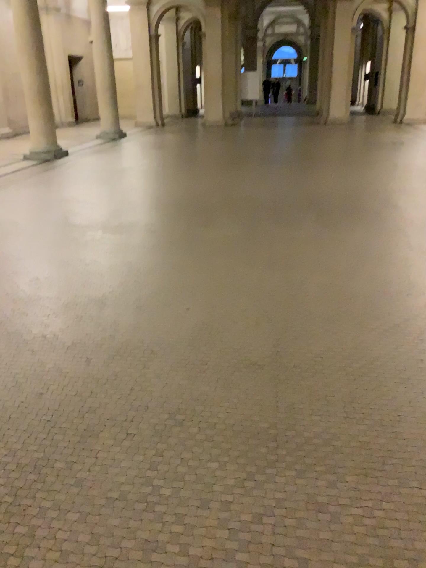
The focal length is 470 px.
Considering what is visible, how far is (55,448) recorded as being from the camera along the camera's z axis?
201 centimetres

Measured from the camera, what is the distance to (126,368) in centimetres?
256

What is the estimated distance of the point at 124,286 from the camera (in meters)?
3.59

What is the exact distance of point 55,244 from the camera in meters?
4.49

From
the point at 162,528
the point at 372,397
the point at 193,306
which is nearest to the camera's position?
the point at 162,528

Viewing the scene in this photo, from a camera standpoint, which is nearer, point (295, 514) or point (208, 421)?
point (295, 514)

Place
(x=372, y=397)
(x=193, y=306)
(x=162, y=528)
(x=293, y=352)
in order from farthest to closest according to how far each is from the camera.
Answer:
(x=193, y=306) → (x=293, y=352) → (x=372, y=397) → (x=162, y=528)

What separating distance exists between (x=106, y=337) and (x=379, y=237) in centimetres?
285

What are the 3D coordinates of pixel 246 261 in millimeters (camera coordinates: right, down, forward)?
(290, -135, 3992)

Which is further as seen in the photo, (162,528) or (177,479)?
(177,479)

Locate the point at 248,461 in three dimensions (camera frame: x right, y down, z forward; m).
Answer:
(0.15, 0.75, 1.92)

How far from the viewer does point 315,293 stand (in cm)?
340

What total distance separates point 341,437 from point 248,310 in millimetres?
1265

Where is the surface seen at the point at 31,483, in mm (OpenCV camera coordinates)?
(-705, 802, 1833)

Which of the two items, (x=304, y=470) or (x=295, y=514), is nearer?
(x=295, y=514)

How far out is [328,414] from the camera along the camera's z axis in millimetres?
2178

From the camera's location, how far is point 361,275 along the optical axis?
12.1ft

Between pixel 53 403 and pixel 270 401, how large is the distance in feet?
3.46

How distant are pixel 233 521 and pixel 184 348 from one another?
1.19 m

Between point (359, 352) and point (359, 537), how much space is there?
1.20 m

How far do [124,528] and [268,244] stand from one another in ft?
10.1

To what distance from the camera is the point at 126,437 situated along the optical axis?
2061mm

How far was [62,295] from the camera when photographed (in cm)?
346
